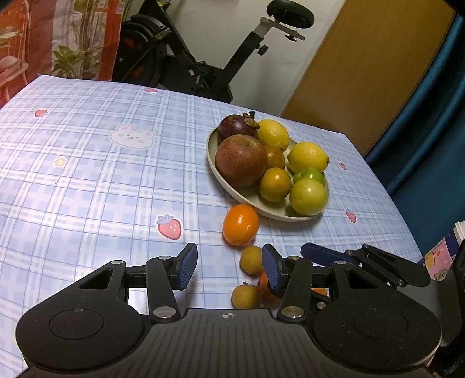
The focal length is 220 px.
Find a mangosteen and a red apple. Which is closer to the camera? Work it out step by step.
Mangosteen: pixel (235, 125), depth ≈ 27.1 cm
Red apple: pixel (241, 161), depth ≈ 22.7 cm
Compare the depths: 22.7 < 27.1
Closer to the camera: red apple
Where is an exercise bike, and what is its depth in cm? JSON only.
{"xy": [189, 67], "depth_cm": 70.9}
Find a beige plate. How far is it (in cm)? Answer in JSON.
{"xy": [263, 211], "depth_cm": 23.3}
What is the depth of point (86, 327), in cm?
4.5
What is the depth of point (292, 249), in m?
0.242
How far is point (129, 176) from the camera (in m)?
0.227
